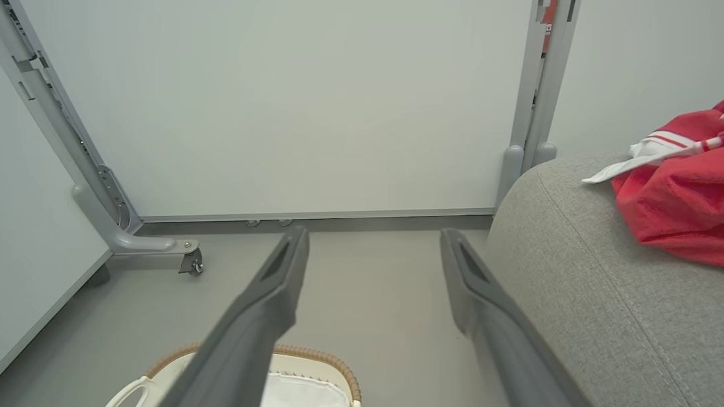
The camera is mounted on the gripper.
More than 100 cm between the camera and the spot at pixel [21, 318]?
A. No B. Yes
A. No
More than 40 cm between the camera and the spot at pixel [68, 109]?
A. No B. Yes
B. Yes
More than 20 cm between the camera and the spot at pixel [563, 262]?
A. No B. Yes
B. Yes
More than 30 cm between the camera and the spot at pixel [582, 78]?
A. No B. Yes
B. Yes
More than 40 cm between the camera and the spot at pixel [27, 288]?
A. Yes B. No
A. Yes
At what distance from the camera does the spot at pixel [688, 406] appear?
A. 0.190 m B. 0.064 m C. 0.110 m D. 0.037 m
A. 0.190 m
